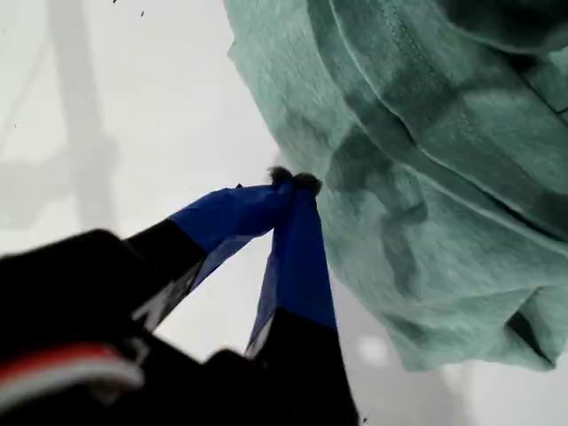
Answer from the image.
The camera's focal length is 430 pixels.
**How far is the spot at (369,366) from me, looking through this camera in cm? Roughly is fine.**
19

**From where this photo was taken, how far away is the spot at (437,388) in cm? Roughly is fine.**
18

**What's the distance from my viewpoint to the spot at (197,331) in cm? Roughly is fine.**
24

**Is the spot at (493,391) less than 10 cm away from where the picture was taken?**
no

**Tell me the distance from the camera to the spot at (407,388). I need it in cm. Roughly is fine.**
19

**Distance from camera to the spot at (462,406): does it exceed 9 cm?**
yes

**How far back from the lens is the spot at (389,396) in cm? Roughly is fine.**
19

**I want to know how far the spot at (389,396) is from the spot at (437,388). I need it in cm. Roughly is fine.**
2

